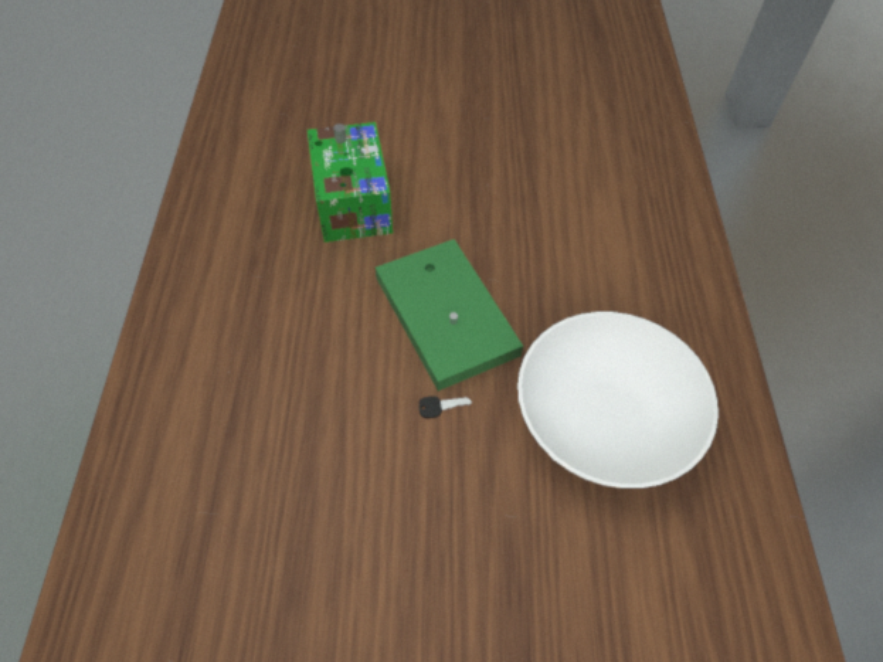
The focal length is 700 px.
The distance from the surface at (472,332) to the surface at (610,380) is 5.1 inches.
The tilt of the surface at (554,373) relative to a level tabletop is 41 deg.
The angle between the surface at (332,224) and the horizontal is 90 deg.
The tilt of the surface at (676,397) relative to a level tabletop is 45 deg.
